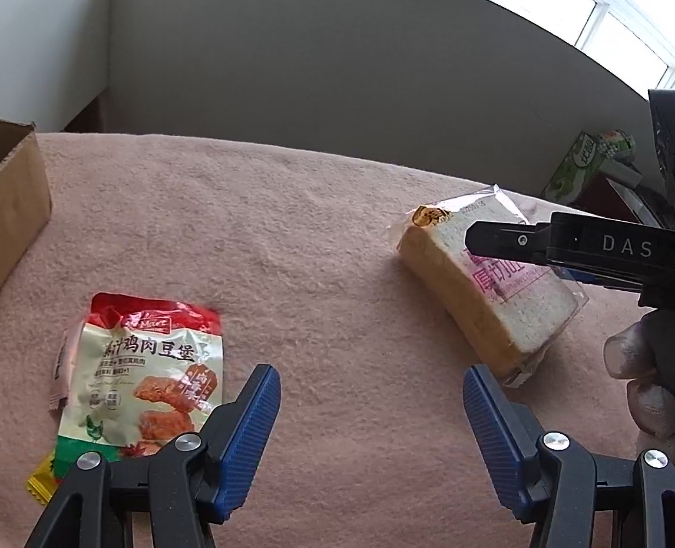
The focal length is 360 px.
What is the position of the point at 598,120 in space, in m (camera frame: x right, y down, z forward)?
(0.663, -0.405, 0.696)

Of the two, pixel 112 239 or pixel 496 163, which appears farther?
pixel 496 163

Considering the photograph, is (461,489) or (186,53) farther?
(186,53)

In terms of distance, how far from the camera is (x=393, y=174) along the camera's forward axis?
0.298 m

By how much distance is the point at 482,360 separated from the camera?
18.9cm

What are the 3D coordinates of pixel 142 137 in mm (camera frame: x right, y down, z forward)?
(-168, -115, 261)

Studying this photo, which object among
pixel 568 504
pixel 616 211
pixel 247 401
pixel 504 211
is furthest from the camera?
pixel 616 211

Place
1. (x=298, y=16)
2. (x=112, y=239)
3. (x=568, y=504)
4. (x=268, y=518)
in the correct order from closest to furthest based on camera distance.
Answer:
(x=568, y=504)
(x=268, y=518)
(x=112, y=239)
(x=298, y=16)

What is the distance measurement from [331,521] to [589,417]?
173 mm

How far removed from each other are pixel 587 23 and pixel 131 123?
1820mm

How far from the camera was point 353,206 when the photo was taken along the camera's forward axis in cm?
25.7

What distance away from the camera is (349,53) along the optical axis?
60.1cm

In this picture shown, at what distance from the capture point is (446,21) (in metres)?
0.549

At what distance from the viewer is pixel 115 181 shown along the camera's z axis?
21.9 cm

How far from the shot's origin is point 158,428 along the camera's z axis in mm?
122

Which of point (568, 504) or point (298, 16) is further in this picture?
point (298, 16)

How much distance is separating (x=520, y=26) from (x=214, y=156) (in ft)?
2.239

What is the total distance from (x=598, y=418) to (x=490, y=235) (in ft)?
0.478

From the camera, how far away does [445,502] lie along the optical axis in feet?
0.440

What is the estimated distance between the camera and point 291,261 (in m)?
0.211

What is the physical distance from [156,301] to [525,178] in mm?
934

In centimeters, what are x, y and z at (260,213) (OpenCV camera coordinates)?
(-5.1, -3.9, 23.1)

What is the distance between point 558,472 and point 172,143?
12.26 inches
